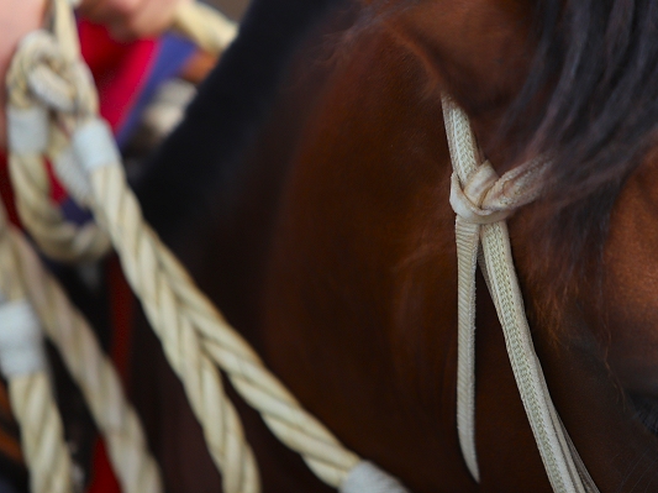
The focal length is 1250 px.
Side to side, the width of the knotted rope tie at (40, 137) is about 5.3 centimetres.
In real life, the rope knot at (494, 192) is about 4.4 centimetres long.
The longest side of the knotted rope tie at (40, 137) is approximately 13.1 centimetres.
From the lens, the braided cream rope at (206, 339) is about 69.4 centimetres away.
